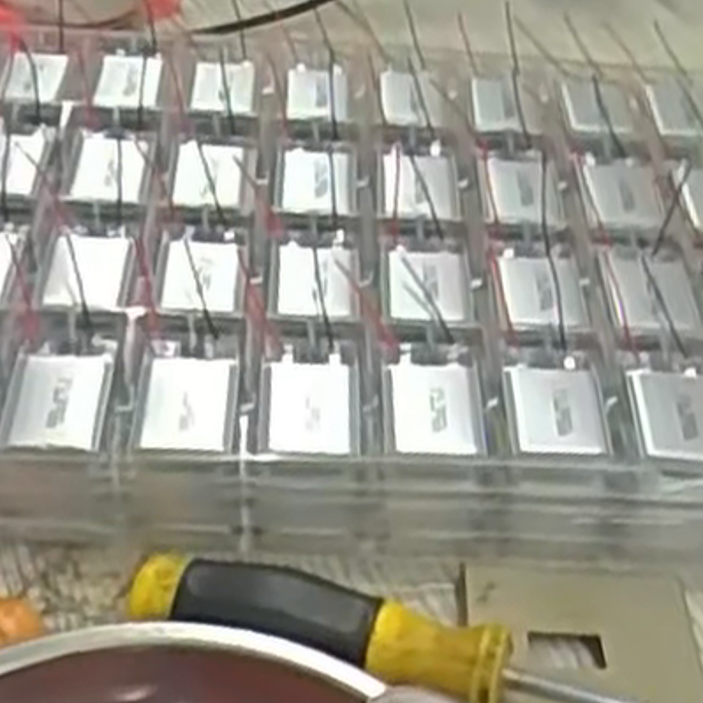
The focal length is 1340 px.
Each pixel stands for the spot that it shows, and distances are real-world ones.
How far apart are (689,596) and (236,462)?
143 mm

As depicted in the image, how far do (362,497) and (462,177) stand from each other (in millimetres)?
150

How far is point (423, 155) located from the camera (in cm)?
50.0

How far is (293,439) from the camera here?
39.2 centimetres

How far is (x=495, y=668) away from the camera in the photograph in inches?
13.69

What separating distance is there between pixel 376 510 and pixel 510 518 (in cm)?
4.0

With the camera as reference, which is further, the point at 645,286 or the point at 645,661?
the point at 645,286

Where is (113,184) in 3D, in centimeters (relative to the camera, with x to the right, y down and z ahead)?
(-8.4, -5.9, 47.2)

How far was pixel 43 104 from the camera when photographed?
503 mm

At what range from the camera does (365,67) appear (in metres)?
0.535

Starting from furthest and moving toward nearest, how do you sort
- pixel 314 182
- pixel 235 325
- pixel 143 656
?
pixel 314 182, pixel 235 325, pixel 143 656

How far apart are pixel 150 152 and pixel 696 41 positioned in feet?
1.138

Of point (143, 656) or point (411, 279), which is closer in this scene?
point (143, 656)

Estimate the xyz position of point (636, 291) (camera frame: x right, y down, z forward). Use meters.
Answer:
(0.095, -0.020, 0.444)

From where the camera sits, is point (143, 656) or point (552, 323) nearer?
point (143, 656)

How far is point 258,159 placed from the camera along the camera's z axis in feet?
1.602

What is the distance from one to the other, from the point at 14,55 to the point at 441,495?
0.253 meters

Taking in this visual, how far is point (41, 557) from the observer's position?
40.0 cm

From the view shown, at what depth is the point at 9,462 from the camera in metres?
0.384

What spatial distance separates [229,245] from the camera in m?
0.452

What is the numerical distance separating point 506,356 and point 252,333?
3.18 inches

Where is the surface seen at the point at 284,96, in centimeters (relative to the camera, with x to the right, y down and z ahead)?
(-2.6, -10.1, 52.3)

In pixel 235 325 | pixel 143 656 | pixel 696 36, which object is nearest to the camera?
pixel 143 656
